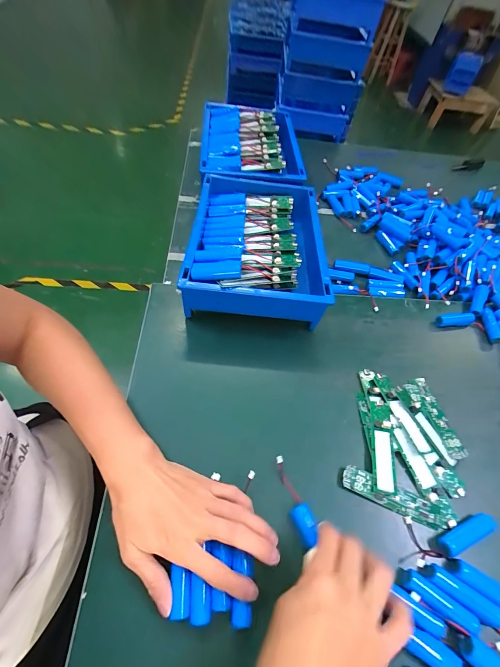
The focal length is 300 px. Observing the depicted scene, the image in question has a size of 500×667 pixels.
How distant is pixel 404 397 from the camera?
1.349 feet

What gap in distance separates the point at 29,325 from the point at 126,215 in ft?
5.582

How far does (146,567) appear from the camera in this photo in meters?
0.270

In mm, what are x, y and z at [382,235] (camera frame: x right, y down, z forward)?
(287, -213, 643)

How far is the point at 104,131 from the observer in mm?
1894

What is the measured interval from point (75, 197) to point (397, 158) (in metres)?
1.784

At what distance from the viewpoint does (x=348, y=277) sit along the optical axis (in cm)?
55.9

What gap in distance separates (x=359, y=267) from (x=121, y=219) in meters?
1.678

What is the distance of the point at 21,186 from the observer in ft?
5.743

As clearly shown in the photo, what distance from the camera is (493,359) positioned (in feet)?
1.589

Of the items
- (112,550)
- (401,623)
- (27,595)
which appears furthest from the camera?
(27,595)

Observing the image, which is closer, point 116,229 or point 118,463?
point 118,463

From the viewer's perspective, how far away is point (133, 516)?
28.1 centimetres

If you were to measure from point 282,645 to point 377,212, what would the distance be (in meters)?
0.722

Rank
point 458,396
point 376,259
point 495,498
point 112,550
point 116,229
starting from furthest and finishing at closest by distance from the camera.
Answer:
1. point 116,229
2. point 376,259
3. point 458,396
4. point 495,498
5. point 112,550

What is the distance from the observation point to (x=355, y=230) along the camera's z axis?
0.652m

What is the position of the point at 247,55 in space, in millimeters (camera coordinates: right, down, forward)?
(-10, -1143, 1218)

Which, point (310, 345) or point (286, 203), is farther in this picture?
point (286, 203)

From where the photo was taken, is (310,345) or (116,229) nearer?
(310,345)

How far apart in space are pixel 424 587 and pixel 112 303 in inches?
54.59

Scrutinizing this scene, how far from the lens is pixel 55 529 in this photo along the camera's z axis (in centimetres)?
34.7

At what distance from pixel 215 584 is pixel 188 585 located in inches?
1.28

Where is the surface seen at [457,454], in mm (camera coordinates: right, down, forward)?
(266, 156, 380)
